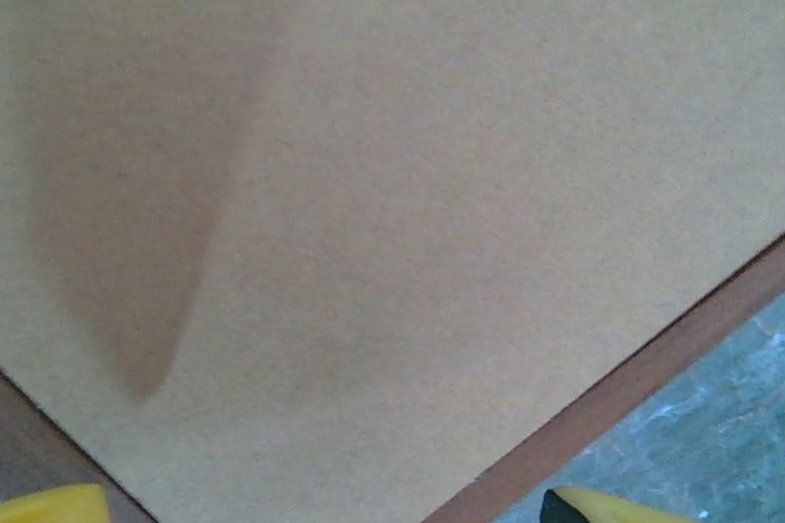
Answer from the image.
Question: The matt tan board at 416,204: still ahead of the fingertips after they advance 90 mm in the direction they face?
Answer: No

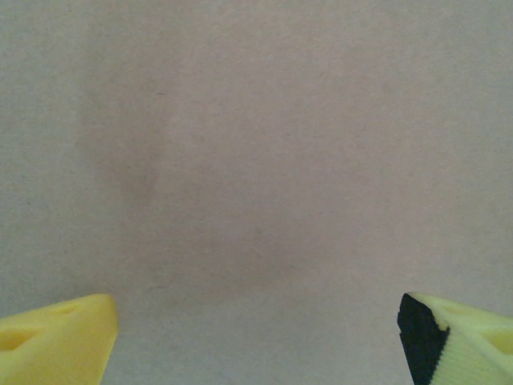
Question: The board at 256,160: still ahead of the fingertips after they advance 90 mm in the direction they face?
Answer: No

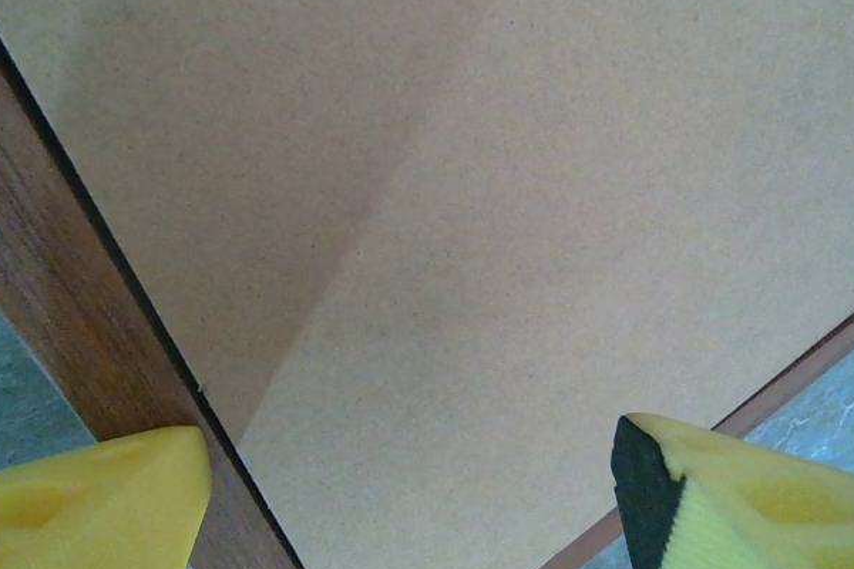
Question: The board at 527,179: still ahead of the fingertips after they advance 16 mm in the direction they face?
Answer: Yes

